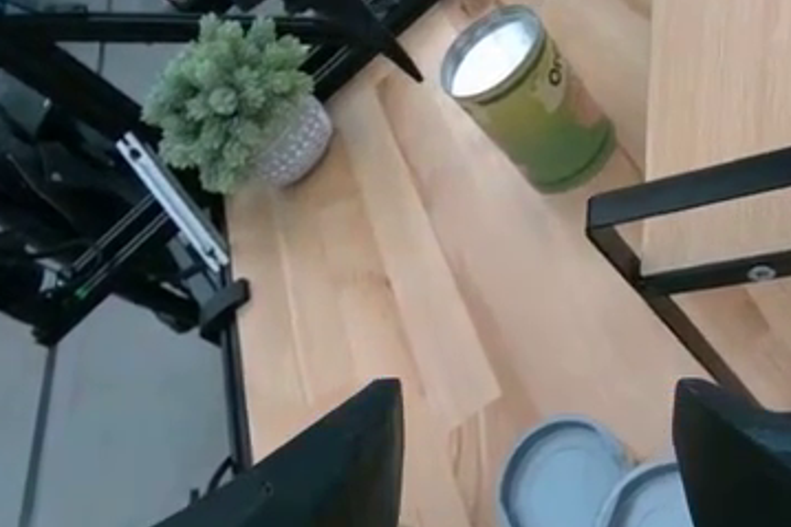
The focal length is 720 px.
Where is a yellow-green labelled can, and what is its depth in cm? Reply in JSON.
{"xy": [510, 80], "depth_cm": 38.2}
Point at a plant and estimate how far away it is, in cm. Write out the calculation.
Location: (230, 91)
Edges: (177, 167), (272, 29)
Size in the image = sqrt((272 - 177)**2 + (167 - 29)**2) = 168 px
True size ~ 14.0 cm
Depth = focal length * true size / size in the image = 720 * 14.0 / 168 = 60.0 cm
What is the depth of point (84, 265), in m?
0.794
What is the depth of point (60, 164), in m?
1.221
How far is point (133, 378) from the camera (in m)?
2.276
